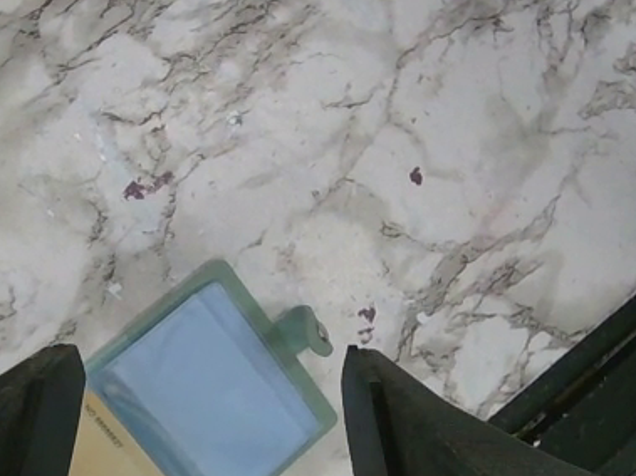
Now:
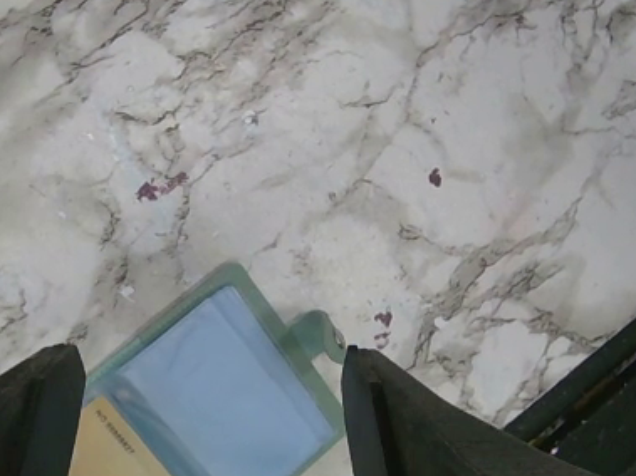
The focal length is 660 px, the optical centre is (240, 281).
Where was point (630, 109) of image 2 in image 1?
[605, 110]
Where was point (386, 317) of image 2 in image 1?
[370, 313]
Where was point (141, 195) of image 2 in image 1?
[128, 194]
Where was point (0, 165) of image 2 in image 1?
out of view
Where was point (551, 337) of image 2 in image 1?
[531, 332]
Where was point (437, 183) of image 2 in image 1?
[418, 181]
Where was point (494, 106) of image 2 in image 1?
[472, 106]
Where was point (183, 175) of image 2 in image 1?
[169, 174]
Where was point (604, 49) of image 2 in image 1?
[579, 51]
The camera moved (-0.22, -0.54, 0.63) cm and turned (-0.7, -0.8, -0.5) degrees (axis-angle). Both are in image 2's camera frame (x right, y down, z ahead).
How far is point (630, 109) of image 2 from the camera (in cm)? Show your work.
Match in image 1: (605, 110)
Lens distortion: small
With the camera's turn undone = (605, 110) rotated by (0.7, 0.8, 0.5) degrees = (620, 103)
Shift in x = 620 − 630 = -10 px
Pixels from centre = 620 − 240 = 380 px
Depth = (focal length × move right − pixels from centre × move ahead) ÷ shift = (660 × (-0.22) − 380 × 0.63) ÷ (-10) = (-145.2 − 239.4) ÷ (-10) = -384.6 ÷ (-10) = 38.5 cm
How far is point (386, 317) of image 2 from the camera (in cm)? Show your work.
Match in image 1: (370, 313)
Lens distortion: small
With the camera's turn undone = (370, 313) rotated by (0.7, 0.8, 0.5) degrees = (379, 306)
Shift in y = 306 − 317 = -11 px
Pixels from centre = 306 − 281 = 25 px
Depth = (focal length × move down − pixels from centre × move ahead) ÷ shift = (660 × (-0.54) − 25 × 0.63) ÷ (-11) = (-356.4 − 15.75) ÷ (-11) = -372.15 ÷ (-11) = 33.8 cm
